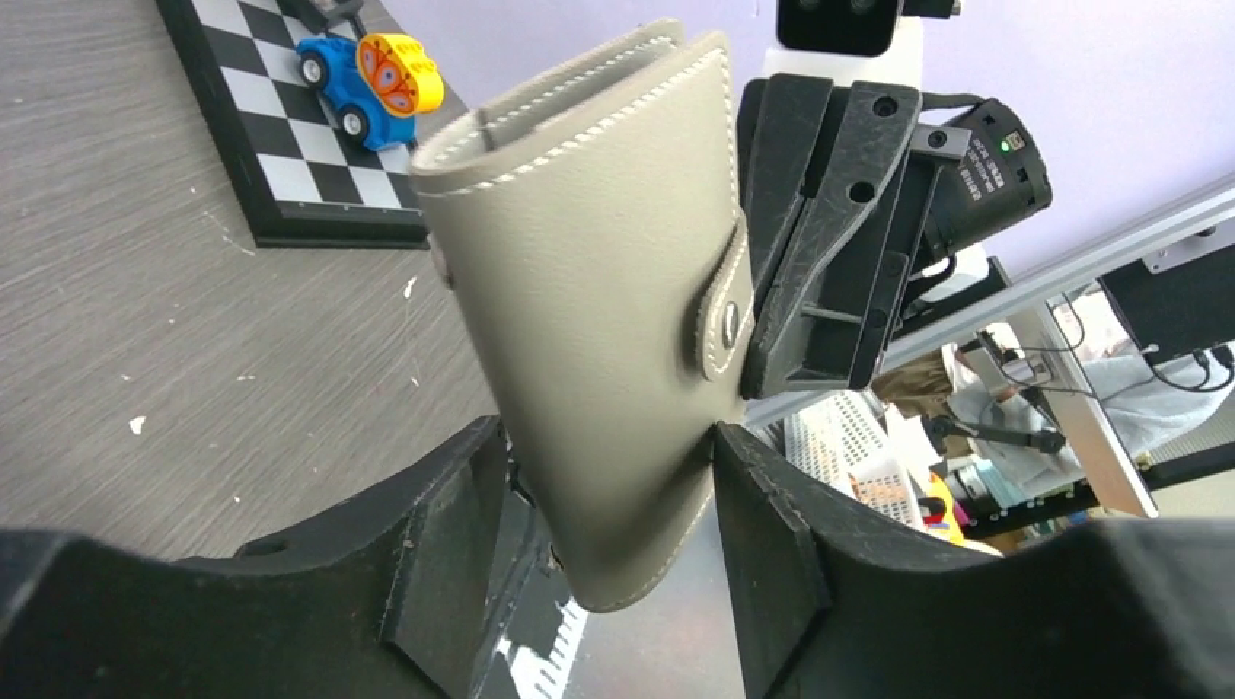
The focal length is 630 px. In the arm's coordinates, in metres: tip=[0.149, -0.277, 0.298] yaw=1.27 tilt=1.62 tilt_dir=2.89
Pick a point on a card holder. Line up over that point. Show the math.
Card holder: at (577, 181)
Going straight down, the gripper lands at: (604, 428)
Offset right in the picture ≈ -0.055 m
Offset up in the picture ≈ -0.012 m (as if seen from straight overhead; perspective puts the point's pixel above the landing spot)
Picture right, in the arm's axes = (cos(yaw), sin(yaw)) = (cos(1.27), sin(1.27)) = (0.296, 0.955)
Picture up, in the arm's axes = (-sin(yaw), cos(yaw)) = (-0.955, 0.296)
Move = offset right × picture right + offset up × picture up = -0.055 × (0.296, 0.955) + (-0.012) × (-0.955, 0.296) = (-0.005, -0.056) m
New position = tip + move = (0.149, -0.277) + (-0.005, -0.056) = (0.144, -0.333) m
Distance to move = √((-0.005)² + (-0.056)²) = 0.056 m
Lined up already (within 0.02 m)? 0.056 ≥ 0.02, so no
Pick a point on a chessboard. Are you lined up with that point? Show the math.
Chessboard: at (324, 192)
Going straight down, the gripper lands at: (604, 428)
Offset right in the picture ≈ -0.053 m
Offset up in the picture ≈ 0.307 m
Picture right, in the arm's axes = (cos(yaw), sin(yaw)) = (cos(1.27), sin(1.27)) = (0.296, 0.955)
Picture up, in the arm's axes = (-sin(yaw), cos(yaw)) = (-0.955, 0.296)
Move = offset right × picture right + offset up × picture up = -0.053 × (0.296, 0.955) + 0.307 × (-0.955, 0.296) = (-0.309, 0.040) m
New position = tip + move = (0.149, -0.277) + (-0.309, 0.040) = (-0.160, -0.237) m
Distance to move = √((-0.309)² + 0.040²) = 0.312 m
Lined up (within 0.02 m)? 0.312 ≥ 0.02, so no
